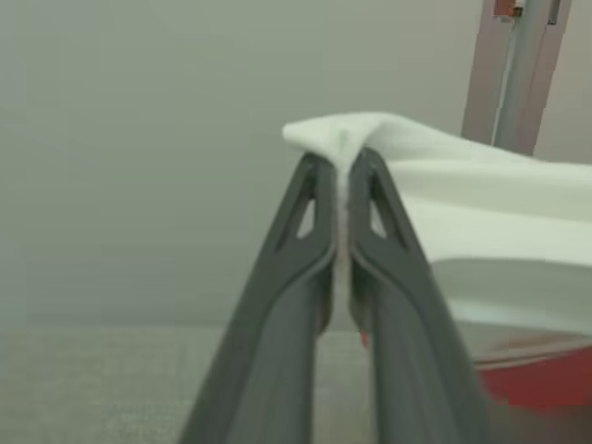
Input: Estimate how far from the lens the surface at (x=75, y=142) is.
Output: 21.4 in
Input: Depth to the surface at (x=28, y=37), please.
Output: 19.3 in
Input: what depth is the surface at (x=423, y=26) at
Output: 18.1 in
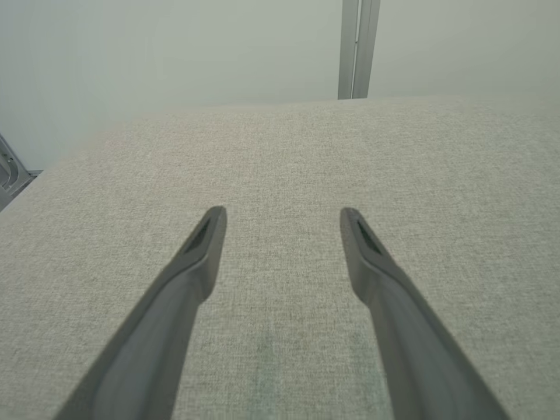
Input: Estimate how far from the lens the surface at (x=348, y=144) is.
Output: 11.1 in
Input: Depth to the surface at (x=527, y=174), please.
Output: 9.0 in
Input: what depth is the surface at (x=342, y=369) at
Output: 5.7 in
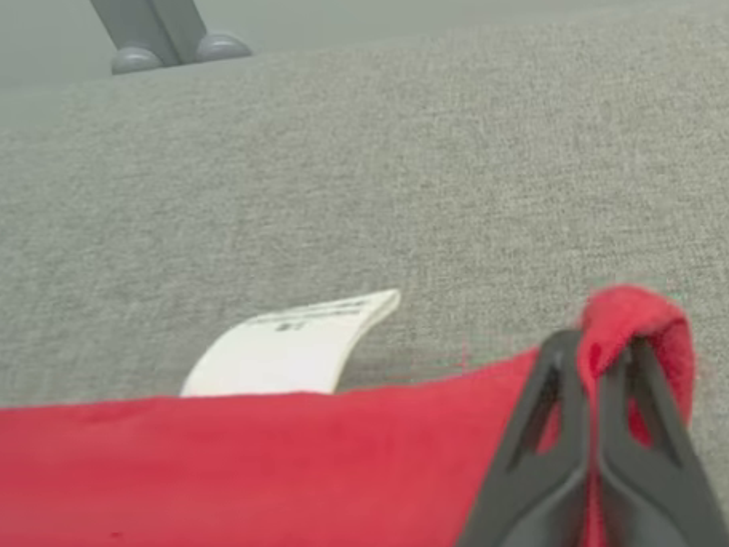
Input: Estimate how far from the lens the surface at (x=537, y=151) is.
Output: 8.4 in
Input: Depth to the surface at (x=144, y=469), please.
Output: 5.8 in
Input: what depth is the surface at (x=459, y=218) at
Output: 7.9 in
